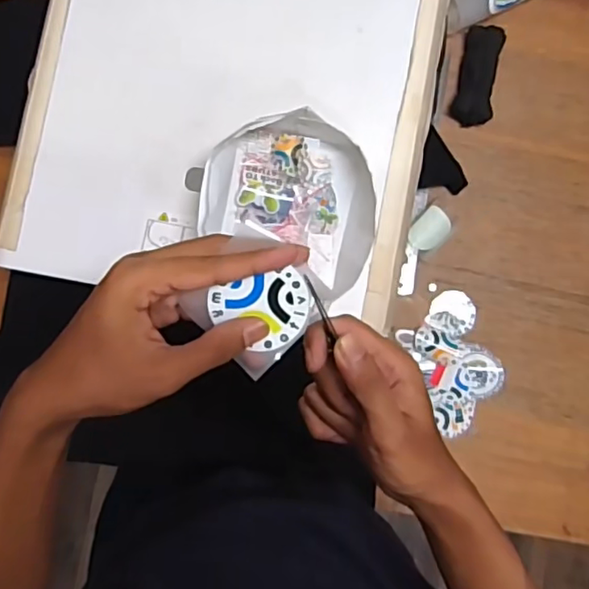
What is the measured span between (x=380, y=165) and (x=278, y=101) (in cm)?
12.2

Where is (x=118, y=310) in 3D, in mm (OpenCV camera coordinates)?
(-95, 8, 312)

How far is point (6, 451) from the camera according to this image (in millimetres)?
327

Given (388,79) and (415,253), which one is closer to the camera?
(388,79)

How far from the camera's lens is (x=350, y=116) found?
57.8 cm

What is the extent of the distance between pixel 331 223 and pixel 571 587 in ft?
4.624

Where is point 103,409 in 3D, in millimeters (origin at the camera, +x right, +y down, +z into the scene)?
(-104, 62, 319)

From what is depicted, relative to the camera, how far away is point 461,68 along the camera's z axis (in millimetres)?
759

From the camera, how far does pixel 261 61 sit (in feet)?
1.894

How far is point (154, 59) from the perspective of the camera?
1.861ft

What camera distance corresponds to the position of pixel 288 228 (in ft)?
1.853

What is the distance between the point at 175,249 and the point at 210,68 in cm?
32.1

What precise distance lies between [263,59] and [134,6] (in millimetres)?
142

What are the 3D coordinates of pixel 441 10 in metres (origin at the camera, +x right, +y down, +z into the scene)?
(0.153, -0.295, 0.593)

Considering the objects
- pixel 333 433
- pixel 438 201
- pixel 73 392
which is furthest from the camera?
pixel 438 201

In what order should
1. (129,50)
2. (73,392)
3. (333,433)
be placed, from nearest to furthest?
(73,392) < (333,433) < (129,50)

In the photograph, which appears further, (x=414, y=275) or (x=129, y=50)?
(x=414, y=275)

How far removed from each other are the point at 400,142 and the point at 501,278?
0.887 feet

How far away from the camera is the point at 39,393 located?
1.043 ft

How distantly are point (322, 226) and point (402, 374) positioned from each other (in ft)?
0.761

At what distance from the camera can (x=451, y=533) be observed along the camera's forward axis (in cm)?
39.3

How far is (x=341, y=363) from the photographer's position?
34.9cm

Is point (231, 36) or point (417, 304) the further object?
point (417, 304)
